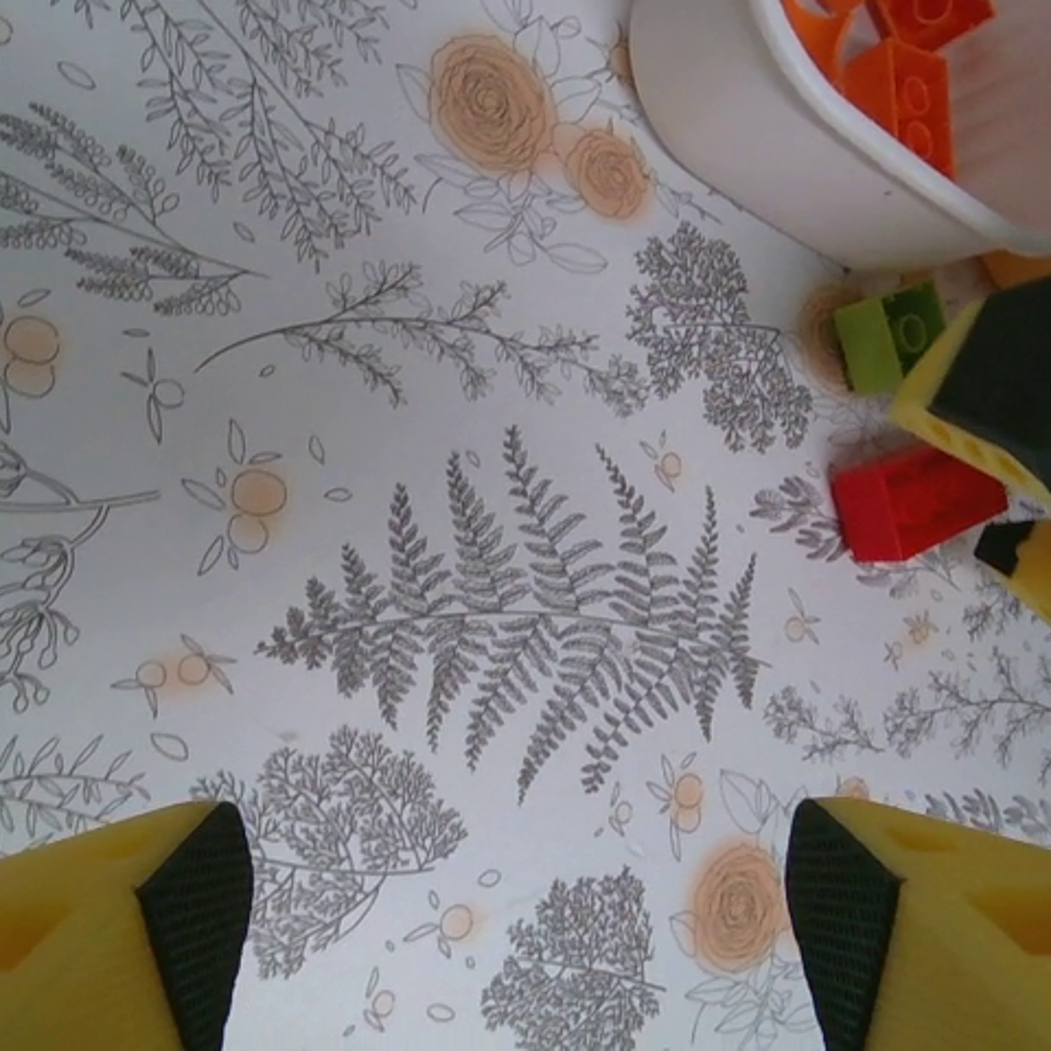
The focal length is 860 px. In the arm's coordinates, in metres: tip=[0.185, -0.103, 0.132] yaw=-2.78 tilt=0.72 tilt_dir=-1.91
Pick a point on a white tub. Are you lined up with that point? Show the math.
White tub: pixel (736, 99)
Where the gripper would land if lowered vertically: (257, 710)
Offset right in the picture ≈ 0.115 m
Offset up in the picture ≈ 0.159 m
Picture right, in the arm's axes = (cos(yaw), sin(yaw)) = (cos(-2.78), sin(-2.78)) = (-0.935, -0.354)
Picture up, in the arm's axes = (-sin(yaw), cos(yaw)) = (0.354, -0.935)
Move = offset right × picture right + offset up × picture up = 0.115 × (-0.935, -0.354) + 0.159 × (0.354, -0.935) = (-0.051, -0.189) m
Target = tip + move = (0.185, -0.103) + (-0.051, -0.189) = (0.134, -0.292) m
Length of the move = √((-0.051)² + (-0.189)²) = 0.196 m
Lined up (within 0.02 m)? 0.196 ≥ 0.02, so no
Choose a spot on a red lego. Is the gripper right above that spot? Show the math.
Red lego: pixel (916, 498)
Where the gripper would land if lowered vertically: (257, 710)
Offset right in the picture ≈ 0.210 m
Offset up in the picture ≈ 0.057 m
Picture right, in the arm's axes = (cos(yaw), sin(yaw)) = (cos(-2.78), sin(-2.78)) = (-0.935, -0.354)
Picture up, in the arm's axes = (-sin(yaw), cos(yaw)) = (0.354, -0.935)
Move = offset right × picture right + offset up × picture up = 0.210 × (-0.935, -0.354) + 0.057 × (0.354, -0.935) = (-0.176, -0.128) m
Target = tip + move = (0.185, -0.103) + (-0.176, -0.128) = (0.009, -0.231) m
Length of the move = √((-0.176)² + (-0.128)²) = 0.218 m
Lined up (within 0.02 m)? 0.218 ≥ 0.02, so no
